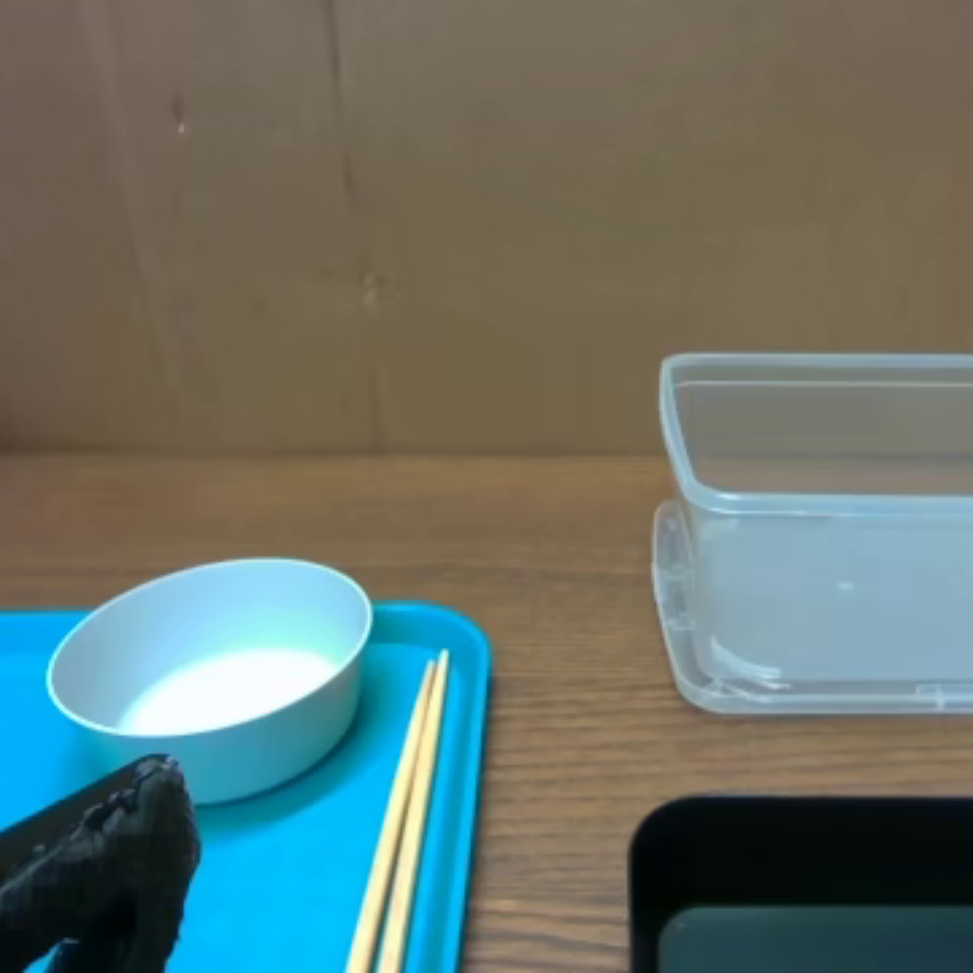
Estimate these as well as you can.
> Which one's closer to the fingers, the black tray at [782, 882] or the white bowl at [204, 671]?
The black tray.
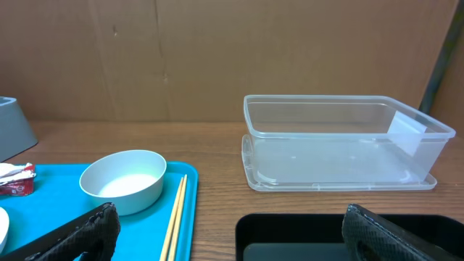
> Which one's closer to the fingers, the black tray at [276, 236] or the white bowl at [121, 180]?
The black tray.
